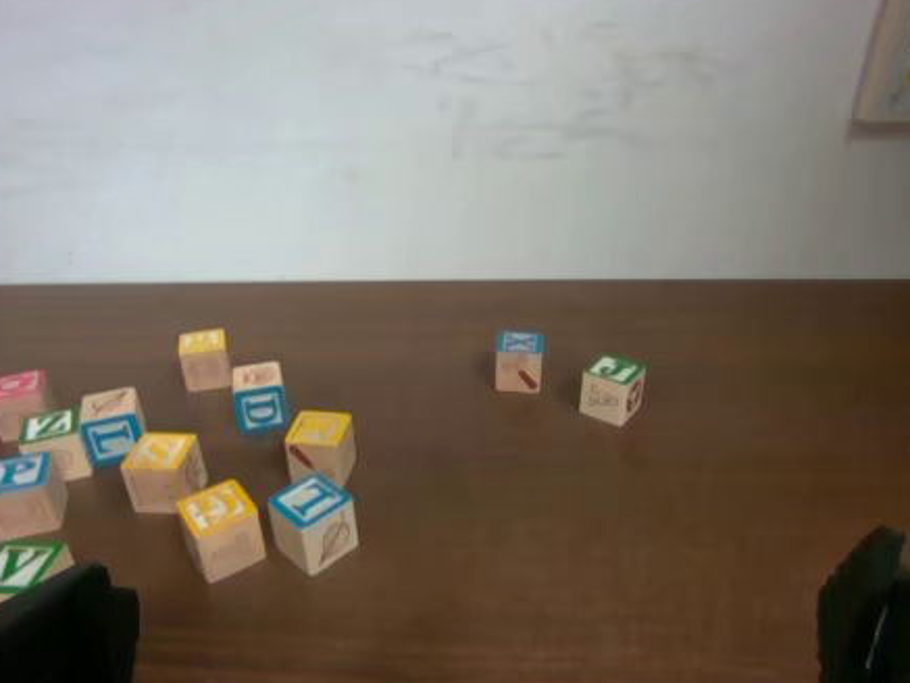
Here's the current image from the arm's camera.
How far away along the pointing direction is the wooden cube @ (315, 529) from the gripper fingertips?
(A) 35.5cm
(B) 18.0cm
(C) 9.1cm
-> (B)
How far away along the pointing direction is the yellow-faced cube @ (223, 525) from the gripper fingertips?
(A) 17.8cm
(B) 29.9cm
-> (A)
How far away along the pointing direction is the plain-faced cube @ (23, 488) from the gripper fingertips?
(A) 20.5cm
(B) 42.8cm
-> (A)
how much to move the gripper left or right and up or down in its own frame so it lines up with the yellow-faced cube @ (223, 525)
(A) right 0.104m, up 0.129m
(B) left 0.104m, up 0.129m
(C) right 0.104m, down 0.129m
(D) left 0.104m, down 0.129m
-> (D)
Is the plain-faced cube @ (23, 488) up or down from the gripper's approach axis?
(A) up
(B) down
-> (B)
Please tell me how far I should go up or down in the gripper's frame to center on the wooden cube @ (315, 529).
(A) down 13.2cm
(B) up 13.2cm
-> (A)
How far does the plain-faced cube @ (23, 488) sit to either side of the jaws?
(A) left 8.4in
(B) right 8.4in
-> (A)
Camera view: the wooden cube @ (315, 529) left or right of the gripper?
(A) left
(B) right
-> (A)
